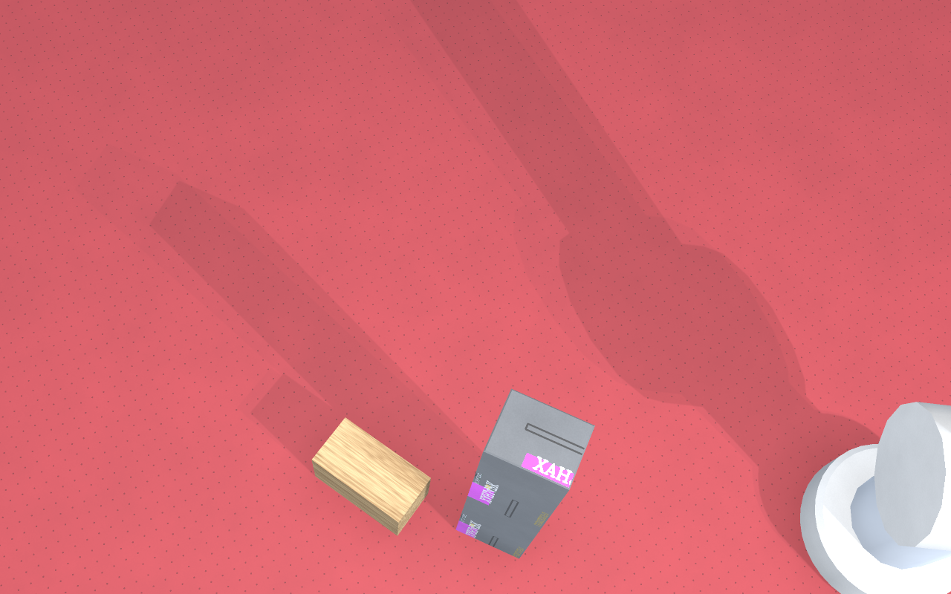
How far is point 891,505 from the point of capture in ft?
1.989

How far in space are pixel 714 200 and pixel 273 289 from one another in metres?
0.368

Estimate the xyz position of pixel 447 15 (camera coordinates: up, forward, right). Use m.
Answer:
(0.251, 0.887, -0.025)

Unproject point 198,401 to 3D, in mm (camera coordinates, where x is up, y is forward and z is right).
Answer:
(-76, 719, -201)

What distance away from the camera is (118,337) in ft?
2.408

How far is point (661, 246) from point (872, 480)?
243 mm

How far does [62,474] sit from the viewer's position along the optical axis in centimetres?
68.9

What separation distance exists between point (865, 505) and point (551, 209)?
325 millimetres

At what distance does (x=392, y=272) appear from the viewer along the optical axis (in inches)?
30.56

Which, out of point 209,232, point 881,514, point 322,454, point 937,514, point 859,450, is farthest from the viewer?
point 209,232

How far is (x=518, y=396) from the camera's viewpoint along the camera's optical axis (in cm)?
52.9

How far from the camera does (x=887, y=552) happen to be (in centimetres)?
66.3

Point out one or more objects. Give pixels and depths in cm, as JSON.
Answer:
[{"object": "box", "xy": [523, 473], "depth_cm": 51.9}]

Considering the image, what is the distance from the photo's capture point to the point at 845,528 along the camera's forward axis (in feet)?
2.253

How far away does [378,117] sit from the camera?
835mm

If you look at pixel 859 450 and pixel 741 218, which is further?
pixel 741 218

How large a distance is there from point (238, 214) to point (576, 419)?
0.377m

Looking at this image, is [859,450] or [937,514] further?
[859,450]
